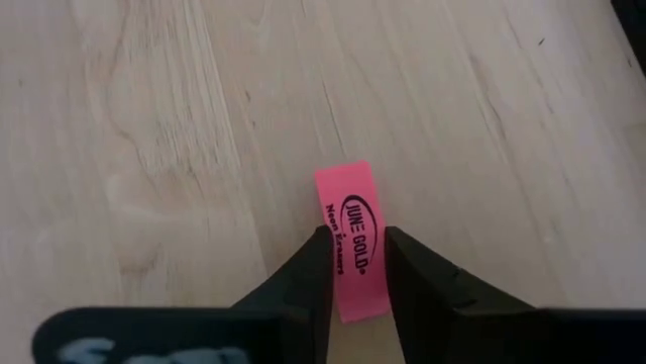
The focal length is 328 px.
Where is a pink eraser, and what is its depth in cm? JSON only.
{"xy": [352, 235], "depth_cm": 10.3}
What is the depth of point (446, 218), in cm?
11.1
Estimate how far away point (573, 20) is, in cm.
12.3
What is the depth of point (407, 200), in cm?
11.1
